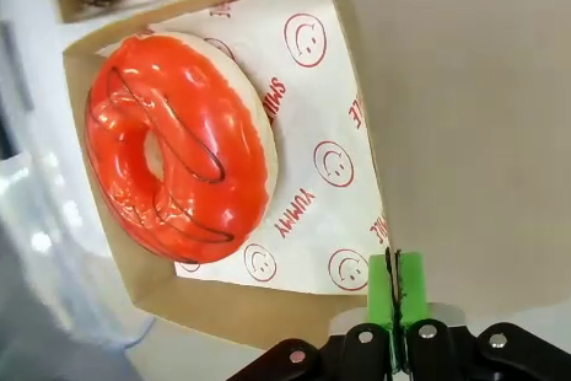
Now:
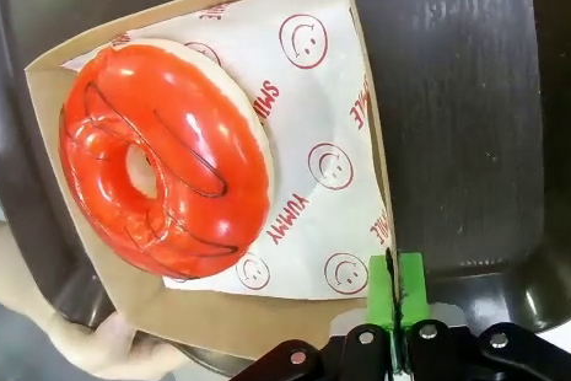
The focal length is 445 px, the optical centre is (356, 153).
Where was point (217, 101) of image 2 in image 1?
moved
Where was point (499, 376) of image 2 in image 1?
on the gripper
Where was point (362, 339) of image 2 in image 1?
on the gripper
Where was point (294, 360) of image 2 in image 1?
on the gripper
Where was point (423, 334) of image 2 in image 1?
on the gripper
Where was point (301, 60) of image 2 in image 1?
moved
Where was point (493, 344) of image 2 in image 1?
on the gripper
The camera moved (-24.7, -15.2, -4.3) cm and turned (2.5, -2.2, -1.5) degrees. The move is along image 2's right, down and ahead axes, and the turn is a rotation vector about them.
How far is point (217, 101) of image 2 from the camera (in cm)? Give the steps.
Same point in image 1: it moved, so can't triangulate
Depth: about 13.1 cm
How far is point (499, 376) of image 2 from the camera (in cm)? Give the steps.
Same point in image 1: it moves with the camera, so can't triangulate
Depth: about 9.1 cm
